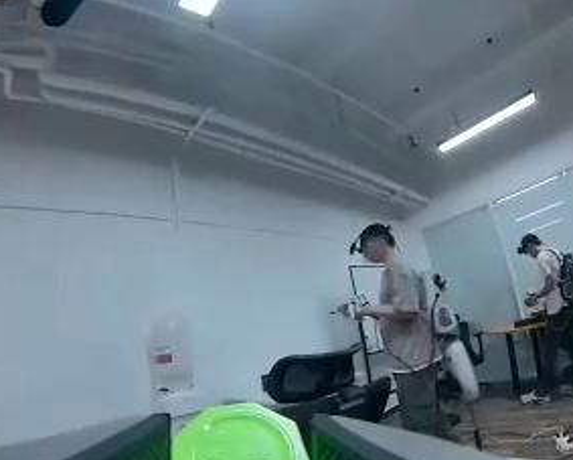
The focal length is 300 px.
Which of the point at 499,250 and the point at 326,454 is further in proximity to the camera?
the point at 499,250

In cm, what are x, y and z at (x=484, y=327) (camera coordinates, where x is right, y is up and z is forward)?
(268.1, -121.8, 365.9)

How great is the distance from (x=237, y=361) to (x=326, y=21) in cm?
308.1

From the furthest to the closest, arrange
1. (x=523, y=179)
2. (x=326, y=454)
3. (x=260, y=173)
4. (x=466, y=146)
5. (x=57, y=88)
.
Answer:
(x=466, y=146)
(x=523, y=179)
(x=260, y=173)
(x=57, y=88)
(x=326, y=454)

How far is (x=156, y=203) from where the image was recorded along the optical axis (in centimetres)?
231.0

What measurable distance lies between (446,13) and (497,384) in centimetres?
417.2

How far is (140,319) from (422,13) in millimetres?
3722

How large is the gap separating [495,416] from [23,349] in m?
3.82

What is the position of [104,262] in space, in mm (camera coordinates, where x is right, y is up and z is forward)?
(-1244, -202, 1858)

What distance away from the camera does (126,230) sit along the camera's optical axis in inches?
81.13

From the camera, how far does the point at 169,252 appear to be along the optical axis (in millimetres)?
2211

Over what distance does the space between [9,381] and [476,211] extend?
5.28 m

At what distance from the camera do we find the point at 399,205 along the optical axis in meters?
4.99

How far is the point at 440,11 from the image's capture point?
2.67 m

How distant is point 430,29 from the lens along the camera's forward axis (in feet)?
9.43

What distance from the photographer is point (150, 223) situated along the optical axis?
86.99 inches

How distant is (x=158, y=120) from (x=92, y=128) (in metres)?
0.65

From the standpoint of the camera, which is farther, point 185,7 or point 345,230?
point 345,230

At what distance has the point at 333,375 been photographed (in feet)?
2.80

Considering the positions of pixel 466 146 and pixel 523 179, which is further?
pixel 466 146

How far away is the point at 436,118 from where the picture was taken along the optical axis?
3.90m

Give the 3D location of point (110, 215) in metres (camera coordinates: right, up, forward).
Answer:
(-1.282, 0.129, 2.022)

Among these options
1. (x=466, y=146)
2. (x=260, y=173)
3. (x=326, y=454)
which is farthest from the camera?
(x=466, y=146)
